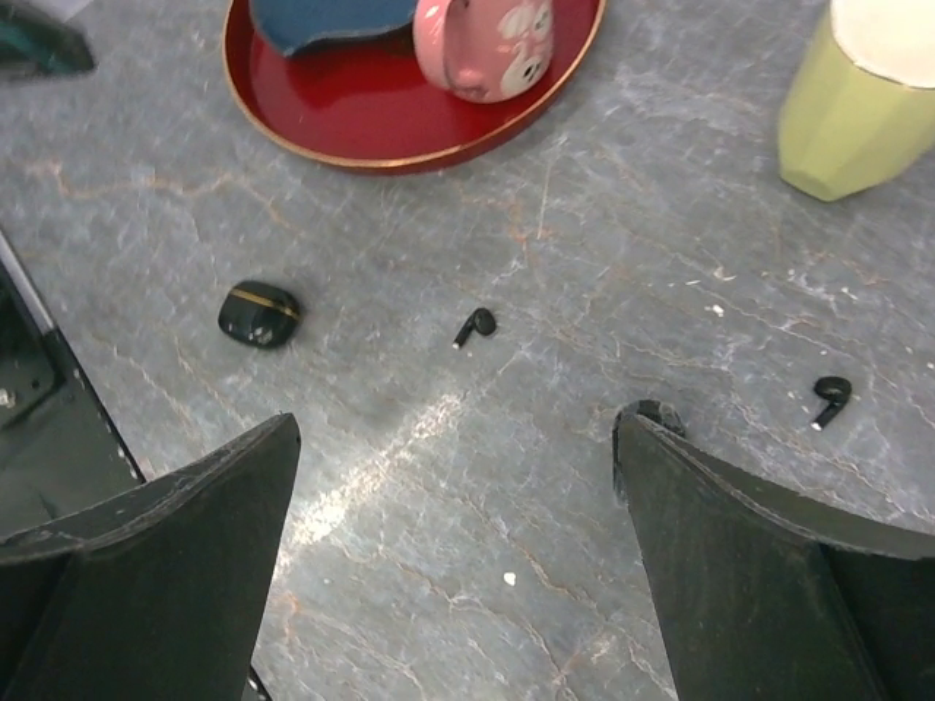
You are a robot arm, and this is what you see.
<question>Should the TCP slide left or right to align with the pink mug?</question>
<answer>To line up with the pink mug, the gripper must shift right.</answer>
<question>Should the TCP slide left or right to align with the red plate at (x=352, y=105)?</question>
<answer>To line up with the red plate, the gripper must shift left.</answer>
<question>Should the TCP slide left or right to align with the blue dish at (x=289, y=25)?</question>
<answer>To line up with the blue dish, the gripper must shift left.</answer>
<question>Where along the depth axis is the pink mug, counting from the camera in mm? Roughly is fine.</question>
<answer>The distance between the lens and the pink mug is 363mm.</answer>
<question>Give me the depth of the blue dish. In mm, please. Roughly is fine.</question>
<answer>The estimated depth of the blue dish from the camera is 435mm.</answer>
